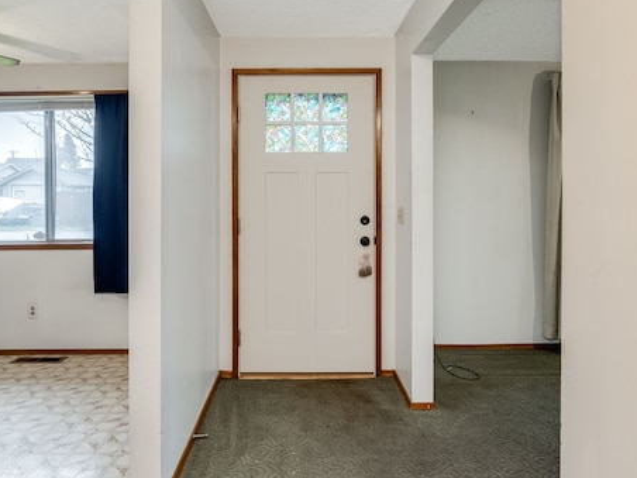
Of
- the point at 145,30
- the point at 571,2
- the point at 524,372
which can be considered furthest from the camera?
the point at 524,372

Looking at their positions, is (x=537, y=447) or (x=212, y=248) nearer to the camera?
(x=537, y=447)

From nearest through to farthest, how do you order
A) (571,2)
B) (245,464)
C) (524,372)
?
(571,2) → (245,464) → (524,372)

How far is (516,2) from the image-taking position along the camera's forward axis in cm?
255

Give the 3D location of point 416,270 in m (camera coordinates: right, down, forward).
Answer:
(0.58, 0.18, 2.78)

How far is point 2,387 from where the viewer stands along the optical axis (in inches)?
124

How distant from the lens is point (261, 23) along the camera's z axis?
284cm

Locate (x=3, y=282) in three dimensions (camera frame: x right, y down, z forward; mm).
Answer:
(-2561, 348, 3690)

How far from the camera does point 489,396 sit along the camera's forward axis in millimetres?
2995

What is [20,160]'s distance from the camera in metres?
3.71

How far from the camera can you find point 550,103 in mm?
3777

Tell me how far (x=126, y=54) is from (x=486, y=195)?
3120 mm

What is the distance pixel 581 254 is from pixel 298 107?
242 centimetres

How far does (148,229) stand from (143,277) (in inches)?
7.4

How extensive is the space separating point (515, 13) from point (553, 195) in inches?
61.7

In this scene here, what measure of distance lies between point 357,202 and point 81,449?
216 cm

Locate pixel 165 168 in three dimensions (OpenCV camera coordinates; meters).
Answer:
(-0.63, -0.29, 1.84)

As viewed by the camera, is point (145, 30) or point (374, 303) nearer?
point (145, 30)

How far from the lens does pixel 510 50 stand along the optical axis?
3419mm

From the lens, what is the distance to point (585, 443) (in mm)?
1107

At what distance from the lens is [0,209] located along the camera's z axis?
3.72m

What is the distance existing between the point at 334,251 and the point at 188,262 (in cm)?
124

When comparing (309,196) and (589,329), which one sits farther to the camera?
(309,196)
